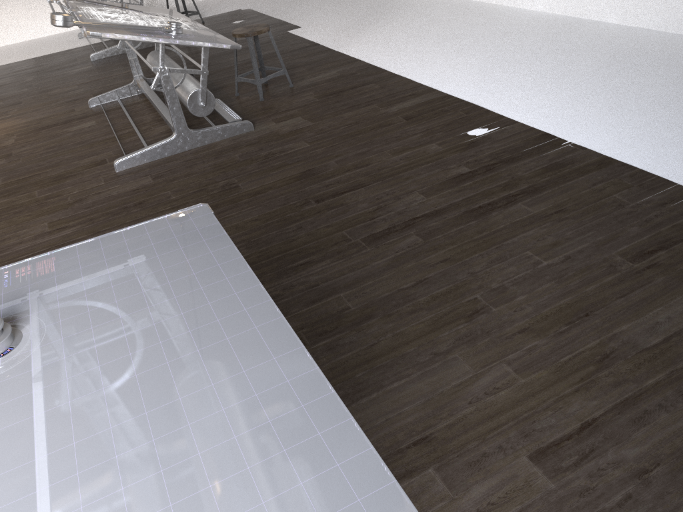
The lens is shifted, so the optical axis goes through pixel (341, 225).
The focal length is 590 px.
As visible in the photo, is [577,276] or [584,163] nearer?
[577,276]

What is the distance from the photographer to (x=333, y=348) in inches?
85.1

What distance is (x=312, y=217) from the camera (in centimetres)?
301

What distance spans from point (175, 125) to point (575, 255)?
2688mm

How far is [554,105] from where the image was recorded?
382 centimetres

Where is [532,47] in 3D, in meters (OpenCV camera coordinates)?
(1.60, -1.49, 4.95)

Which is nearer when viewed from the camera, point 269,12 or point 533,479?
point 533,479

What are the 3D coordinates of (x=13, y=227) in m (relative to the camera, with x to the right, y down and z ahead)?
(-1.89, 0.01, 3.41)

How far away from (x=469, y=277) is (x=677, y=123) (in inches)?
72.3

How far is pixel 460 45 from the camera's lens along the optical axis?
532 centimetres

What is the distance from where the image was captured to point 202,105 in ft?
13.2

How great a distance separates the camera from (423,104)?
164 inches

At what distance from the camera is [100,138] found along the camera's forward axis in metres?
4.54

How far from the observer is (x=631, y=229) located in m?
2.53

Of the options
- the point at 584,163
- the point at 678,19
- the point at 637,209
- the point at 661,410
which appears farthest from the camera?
the point at 678,19

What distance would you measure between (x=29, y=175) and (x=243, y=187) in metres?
1.71

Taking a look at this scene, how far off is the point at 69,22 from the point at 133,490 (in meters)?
3.20

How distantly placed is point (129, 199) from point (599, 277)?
8.51ft

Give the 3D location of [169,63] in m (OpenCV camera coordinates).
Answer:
(-1.39, -1.31, 4.77)

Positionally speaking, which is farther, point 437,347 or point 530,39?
point 530,39

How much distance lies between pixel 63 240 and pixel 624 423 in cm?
280

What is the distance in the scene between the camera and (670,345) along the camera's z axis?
1942mm

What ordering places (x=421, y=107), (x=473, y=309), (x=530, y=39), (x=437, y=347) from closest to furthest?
(x=437, y=347), (x=473, y=309), (x=421, y=107), (x=530, y=39)
